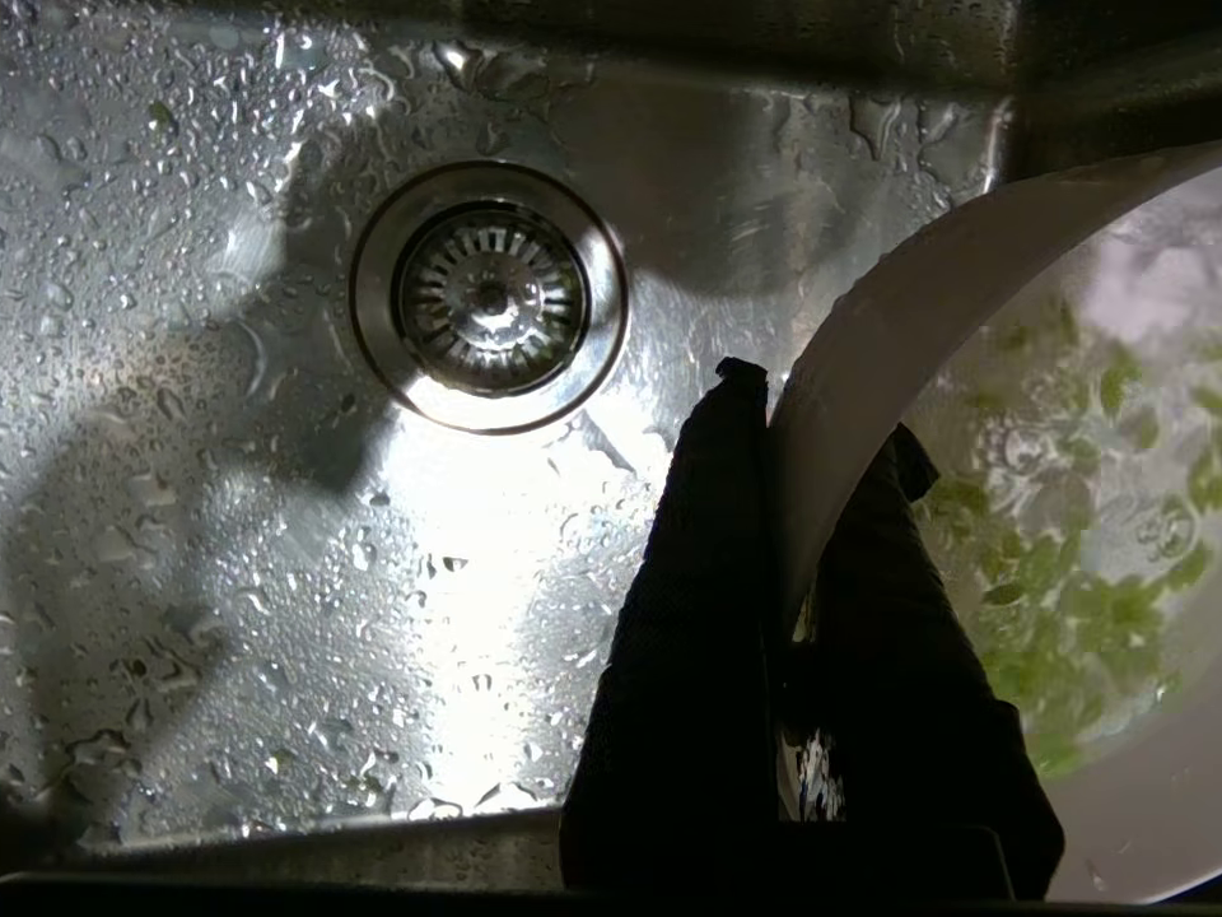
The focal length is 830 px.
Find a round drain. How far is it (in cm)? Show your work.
Pixel: (486, 291)
Edges: (353, 303), (623, 293)
Size in the image = sqrt((623 - 353)^2 + (303 - 293)^2) = 270 px
True size: about 12.1 cm
Distance from the camera = focal length * true size / size in the image = 830 * 12.1 / 270 = 37.2 cm
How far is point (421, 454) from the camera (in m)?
0.391
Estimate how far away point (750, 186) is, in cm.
39.3
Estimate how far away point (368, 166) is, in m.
0.352
